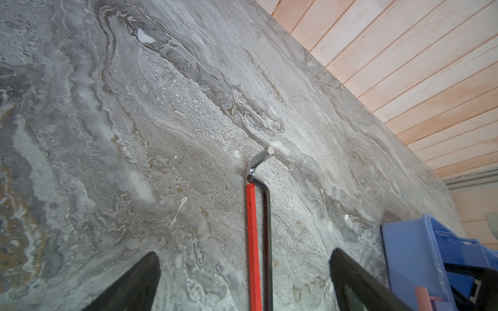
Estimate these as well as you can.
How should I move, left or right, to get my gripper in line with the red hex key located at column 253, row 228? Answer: From what I can see, right.
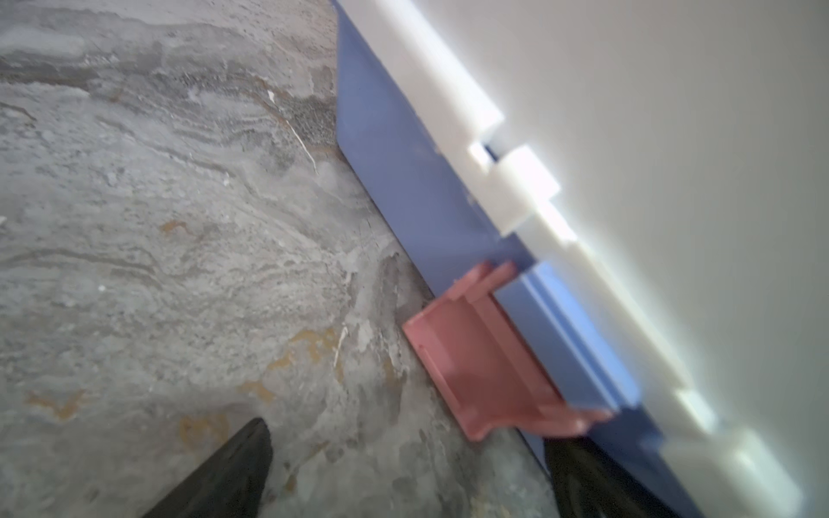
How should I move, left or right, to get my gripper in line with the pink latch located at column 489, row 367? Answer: From what I can see, right.
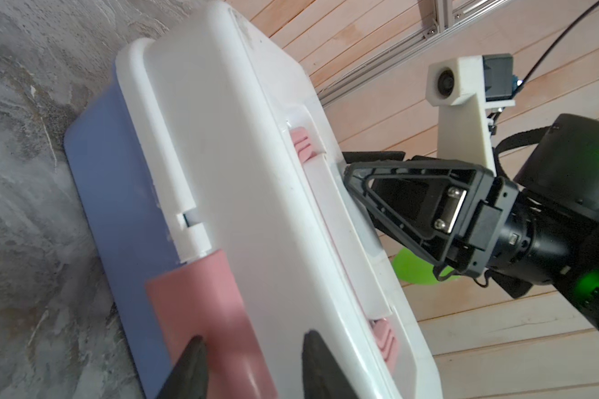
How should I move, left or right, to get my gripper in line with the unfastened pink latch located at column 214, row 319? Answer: From what I can see, left.
